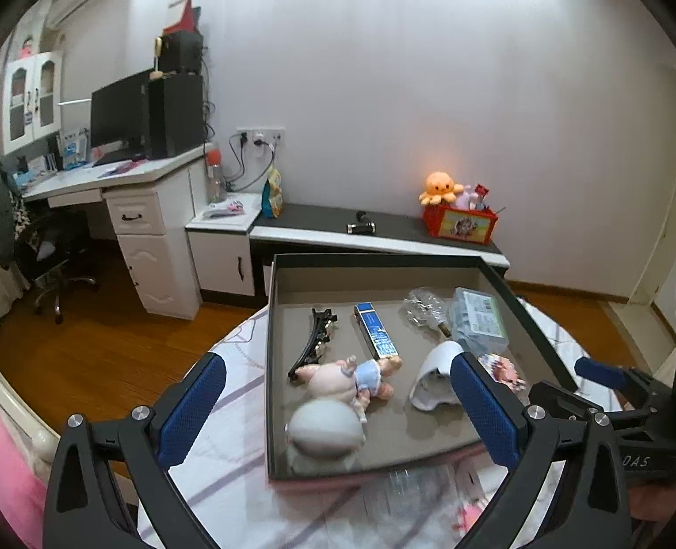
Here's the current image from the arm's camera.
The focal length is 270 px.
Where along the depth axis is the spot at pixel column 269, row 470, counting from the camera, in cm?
Around 12.2cm
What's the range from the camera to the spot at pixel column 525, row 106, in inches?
Around 37.7in
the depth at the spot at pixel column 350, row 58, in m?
Around 0.938m
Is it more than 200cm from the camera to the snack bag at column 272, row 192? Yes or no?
No
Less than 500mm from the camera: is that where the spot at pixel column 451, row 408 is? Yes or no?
Yes
